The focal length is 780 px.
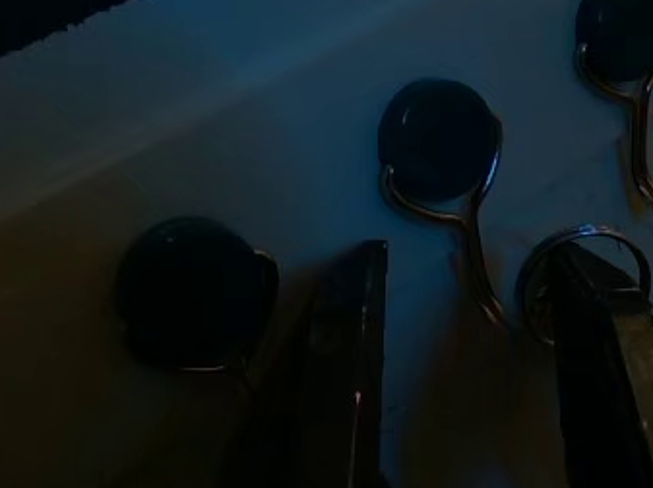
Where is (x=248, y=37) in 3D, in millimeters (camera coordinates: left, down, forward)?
(10, -27, 102)

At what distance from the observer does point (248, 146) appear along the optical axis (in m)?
0.10

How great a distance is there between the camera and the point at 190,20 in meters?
0.10

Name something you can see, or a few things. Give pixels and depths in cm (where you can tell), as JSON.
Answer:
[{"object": "hook", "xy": [450, 159], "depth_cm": 11.1}, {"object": "key ring", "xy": [574, 262]}]

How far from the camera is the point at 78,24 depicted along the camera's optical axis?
9.4cm

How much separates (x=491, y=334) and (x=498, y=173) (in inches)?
0.99

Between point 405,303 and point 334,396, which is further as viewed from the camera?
point 405,303

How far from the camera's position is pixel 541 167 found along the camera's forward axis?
122 millimetres

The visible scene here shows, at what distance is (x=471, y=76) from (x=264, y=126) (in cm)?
3.4

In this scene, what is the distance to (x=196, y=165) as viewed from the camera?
0.333ft

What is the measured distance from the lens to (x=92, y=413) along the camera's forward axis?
0.335 ft

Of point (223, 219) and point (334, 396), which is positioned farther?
point (223, 219)

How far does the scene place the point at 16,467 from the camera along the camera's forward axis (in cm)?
9.8

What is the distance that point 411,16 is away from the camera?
0.360 ft

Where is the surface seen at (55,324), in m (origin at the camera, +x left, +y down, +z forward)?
(0.033, 0.010, 0.098)

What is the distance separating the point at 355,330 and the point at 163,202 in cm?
3.1

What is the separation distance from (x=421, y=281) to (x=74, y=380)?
0.162 feet
